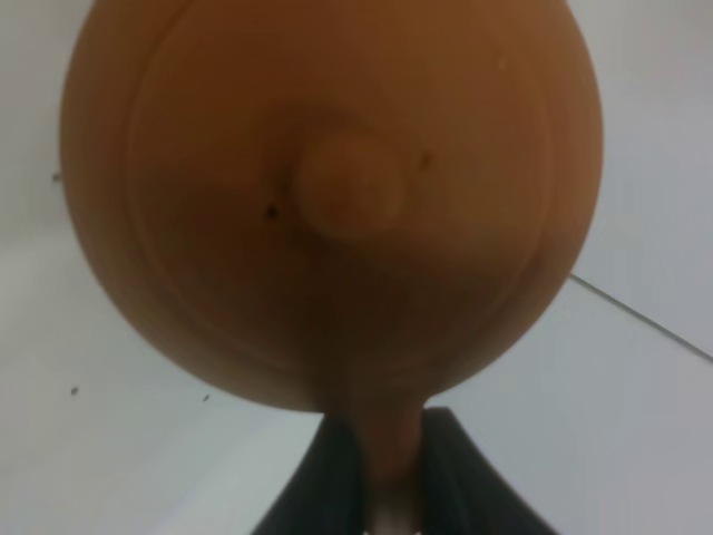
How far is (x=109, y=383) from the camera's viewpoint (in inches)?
8.44

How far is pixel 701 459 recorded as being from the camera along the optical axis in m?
0.47

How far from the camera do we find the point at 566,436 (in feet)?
1.55

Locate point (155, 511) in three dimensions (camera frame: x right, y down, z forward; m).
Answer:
(-0.084, 0.101, 0.287)

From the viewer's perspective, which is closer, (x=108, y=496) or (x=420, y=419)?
(x=420, y=419)

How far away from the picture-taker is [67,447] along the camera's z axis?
8.45 inches

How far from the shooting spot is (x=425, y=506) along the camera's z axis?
4.05 inches

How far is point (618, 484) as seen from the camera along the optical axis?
0.49 m

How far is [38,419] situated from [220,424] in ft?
0.34

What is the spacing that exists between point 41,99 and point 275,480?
0.977ft

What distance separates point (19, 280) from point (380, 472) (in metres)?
0.11

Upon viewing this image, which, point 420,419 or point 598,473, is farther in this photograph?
point 598,473

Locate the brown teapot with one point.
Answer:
(335, 201)

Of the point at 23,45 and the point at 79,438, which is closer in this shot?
the point at 23,45

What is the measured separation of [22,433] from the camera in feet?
0.64

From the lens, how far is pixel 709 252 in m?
0.38

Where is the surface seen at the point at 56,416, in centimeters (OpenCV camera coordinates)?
(-8.9, 4.3, 20.3)

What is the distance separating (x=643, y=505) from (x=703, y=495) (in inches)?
1.64
